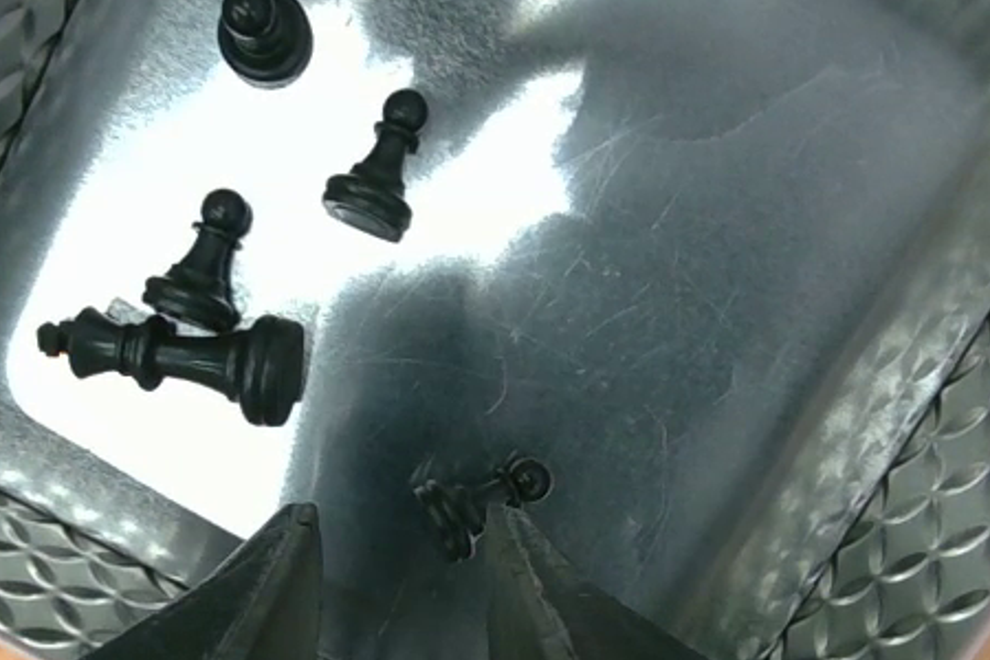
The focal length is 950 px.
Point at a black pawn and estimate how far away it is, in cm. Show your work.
Location: (361, 199)
Opposite edges: (363, 232), (383, 108)
Apparent size = sqrt((383 - 363)**2 + (232 - 108)**2) = 126 px
Physical size ~ 2.1 cm
Distance = focal length * physical size / apparent size = 950 * 2.1 / 126 = 15.8 cm
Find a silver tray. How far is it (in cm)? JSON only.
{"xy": [804, 278], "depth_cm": 17.1}
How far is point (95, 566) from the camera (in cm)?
17.1
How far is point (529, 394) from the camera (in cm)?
17.6
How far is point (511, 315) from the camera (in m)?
0.17
